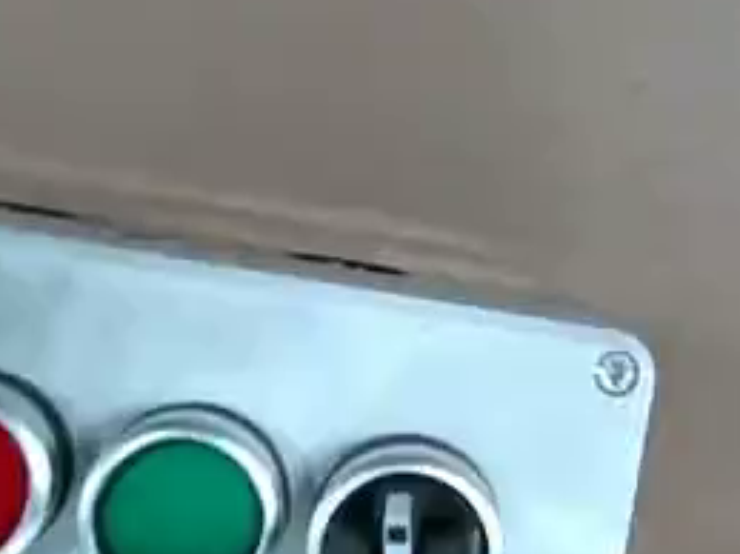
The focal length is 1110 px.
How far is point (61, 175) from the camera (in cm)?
23.1
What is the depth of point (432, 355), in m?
0.17
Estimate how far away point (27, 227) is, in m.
0.17
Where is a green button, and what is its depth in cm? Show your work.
Position in the image: (175, 521)
Edges: (95, 522), (261, 522)
Apparent size = 261 - 95 = 166 px
True size ≈ 2.3 cm
Depth = focal length * true size / apparent size = 1110 * 2.3 / 166 = 15.4 cm
